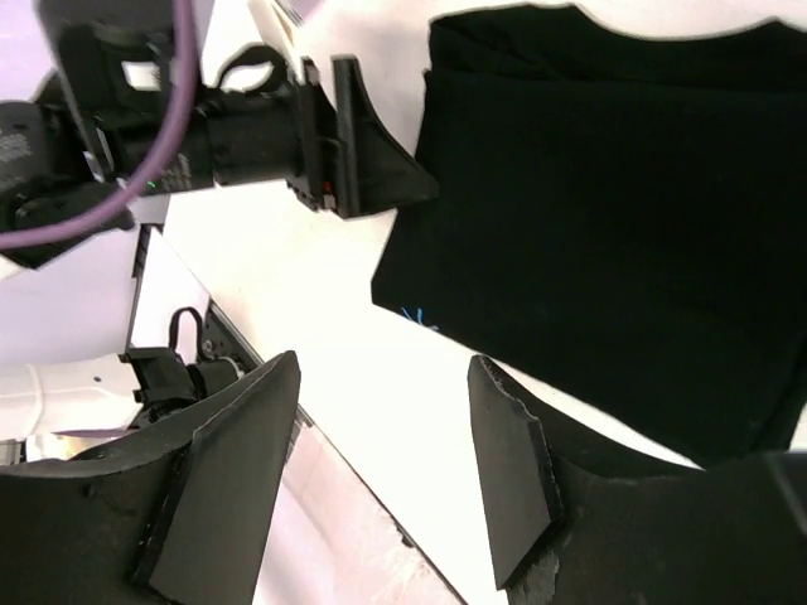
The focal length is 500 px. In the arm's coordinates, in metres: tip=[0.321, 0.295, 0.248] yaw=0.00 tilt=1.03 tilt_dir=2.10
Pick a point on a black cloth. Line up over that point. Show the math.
Black cloth: at (609, 245)
Spot straight below the gripper: (611, 324)
Error right in the image ≈ -0.002 m
Error up in the image ≈ 0.051 m
Image right, in the arm's axes = (cos(yaw), sin(yaw)) = (cos(0.00), sin(0.00)) = (1.000, 0.000)
Image up, in the arm's axes = (-sin(yaw), cos(yaw)) = (0.000, 1.000)
Move = error right × image right + error up × image up = -0.002 × (1.000, 0.000) + 0.051 × (0.000, 1.000) = (-0.002, 0.051) m
Target = tip + move = (0.321, 0.295) + (-0.002, 0.051) = (0.319, 0.346) m
Length of the move = √((-0.002)² + 0.051²) = 0.051 m
Lined up before moving (within 0.02 m)? 0.051 ≥ 0.02, so no
